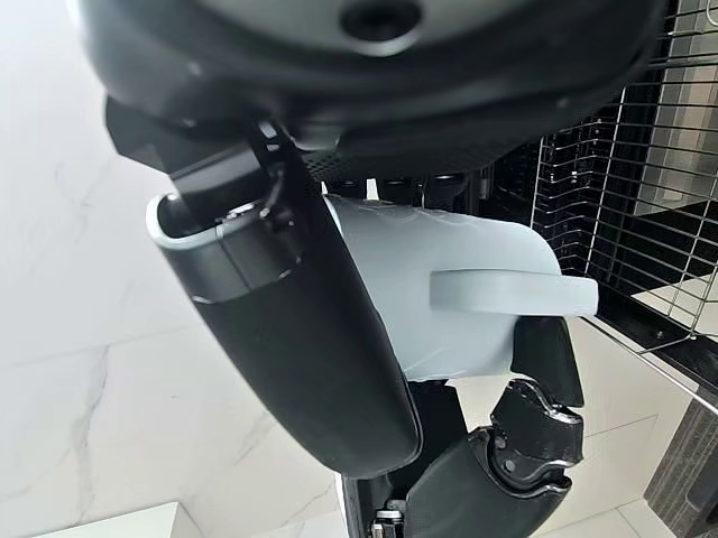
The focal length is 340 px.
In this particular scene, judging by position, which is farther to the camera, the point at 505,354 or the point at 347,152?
the point at 505,354

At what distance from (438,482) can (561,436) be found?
0.183ft

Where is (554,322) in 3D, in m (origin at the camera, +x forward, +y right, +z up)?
(0.127, 0.074, -0.016)

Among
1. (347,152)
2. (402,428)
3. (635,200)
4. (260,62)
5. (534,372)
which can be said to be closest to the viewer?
(260,62)

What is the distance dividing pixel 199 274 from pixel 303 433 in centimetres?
5.0

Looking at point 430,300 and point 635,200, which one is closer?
point 430,300

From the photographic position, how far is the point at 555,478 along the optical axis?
0.128m

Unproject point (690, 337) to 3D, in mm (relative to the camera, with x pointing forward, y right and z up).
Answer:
(393, 390, -70)

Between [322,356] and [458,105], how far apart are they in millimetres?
56

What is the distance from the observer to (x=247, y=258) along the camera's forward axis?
0.208 ft

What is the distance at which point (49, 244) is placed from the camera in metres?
0.770

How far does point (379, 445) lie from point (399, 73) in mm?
87

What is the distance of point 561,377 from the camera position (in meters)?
0.126

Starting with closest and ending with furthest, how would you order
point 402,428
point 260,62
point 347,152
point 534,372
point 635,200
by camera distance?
point 260,62, point 347,152, point 402,428, point 534,372, point 635,200

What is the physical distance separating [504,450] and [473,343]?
4.9 centimetres

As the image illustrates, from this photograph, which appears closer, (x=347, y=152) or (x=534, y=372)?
(x=347, y=152)

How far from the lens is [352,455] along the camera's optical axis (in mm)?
92

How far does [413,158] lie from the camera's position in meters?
0.072

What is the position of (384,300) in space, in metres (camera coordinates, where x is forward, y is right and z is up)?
(0.116, 0.009, -0.008)

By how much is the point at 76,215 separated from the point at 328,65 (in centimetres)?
94.8

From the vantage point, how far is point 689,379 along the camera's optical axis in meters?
0.362

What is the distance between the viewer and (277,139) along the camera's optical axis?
6.2cm

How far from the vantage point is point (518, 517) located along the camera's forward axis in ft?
0.434
